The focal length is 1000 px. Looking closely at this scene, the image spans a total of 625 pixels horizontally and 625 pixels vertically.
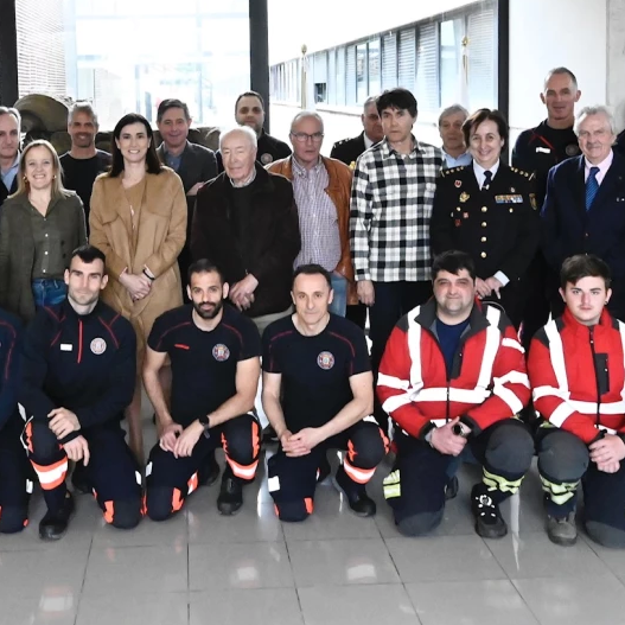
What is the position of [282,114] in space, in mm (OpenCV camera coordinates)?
(-234, -1570, 7841)

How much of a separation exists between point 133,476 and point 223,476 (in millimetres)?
380

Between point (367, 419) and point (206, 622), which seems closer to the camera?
point (206, 622)

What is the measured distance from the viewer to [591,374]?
3779 mm

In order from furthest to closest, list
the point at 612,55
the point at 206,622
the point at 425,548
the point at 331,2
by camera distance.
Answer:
the point at 331,2 → the point at 612,55 → the point at 425,548 → the point at 206,622

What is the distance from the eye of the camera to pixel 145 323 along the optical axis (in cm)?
430

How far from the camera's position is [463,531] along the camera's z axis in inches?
147

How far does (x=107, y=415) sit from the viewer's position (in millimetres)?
3895

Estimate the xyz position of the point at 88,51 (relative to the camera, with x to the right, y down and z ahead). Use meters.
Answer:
(-1.75, -2.04, 7.63)

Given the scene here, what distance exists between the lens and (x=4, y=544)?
142 inches

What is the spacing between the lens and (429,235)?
14.6ft

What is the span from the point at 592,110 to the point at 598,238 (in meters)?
0.57

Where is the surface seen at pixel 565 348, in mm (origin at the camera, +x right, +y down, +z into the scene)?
(946, 132, 3803)

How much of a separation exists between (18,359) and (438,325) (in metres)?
1.64

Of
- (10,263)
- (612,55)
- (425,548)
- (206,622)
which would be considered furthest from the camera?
(612,55)

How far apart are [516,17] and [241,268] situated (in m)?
4.47

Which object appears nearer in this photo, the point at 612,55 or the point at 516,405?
the point at 516,405

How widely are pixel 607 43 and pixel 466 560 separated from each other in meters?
4.24

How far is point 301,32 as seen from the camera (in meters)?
7.92

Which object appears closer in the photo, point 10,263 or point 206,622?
point 206,622

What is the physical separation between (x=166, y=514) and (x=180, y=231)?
4.03 feet

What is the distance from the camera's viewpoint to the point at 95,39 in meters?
7.60

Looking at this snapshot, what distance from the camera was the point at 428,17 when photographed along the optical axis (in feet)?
27.1
